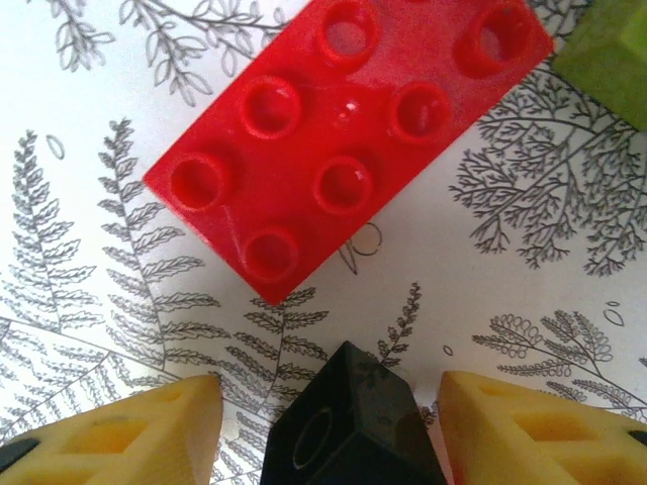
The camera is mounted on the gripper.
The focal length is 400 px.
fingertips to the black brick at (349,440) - 3 cm
